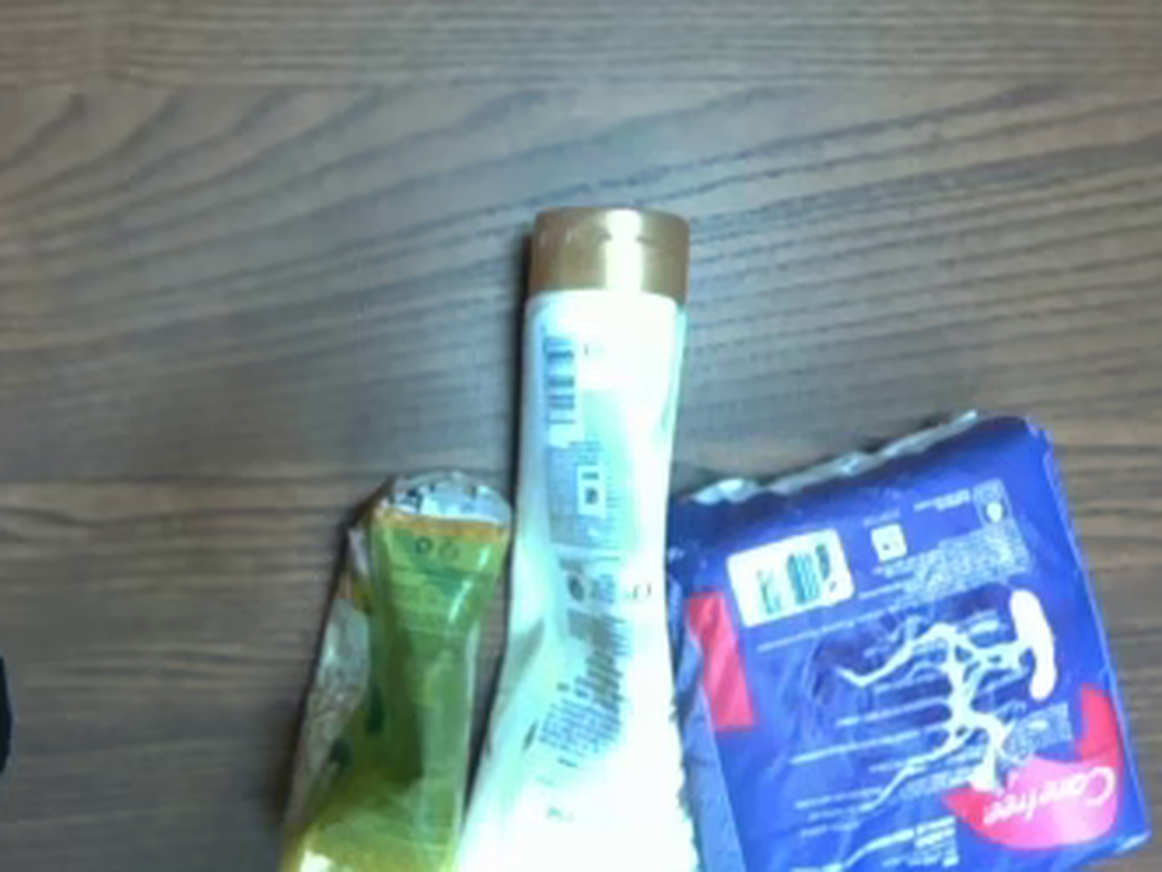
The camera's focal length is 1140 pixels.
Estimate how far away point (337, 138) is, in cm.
37.3
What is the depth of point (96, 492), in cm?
34.8
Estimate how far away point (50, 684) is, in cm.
33.9
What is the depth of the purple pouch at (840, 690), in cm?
32.3
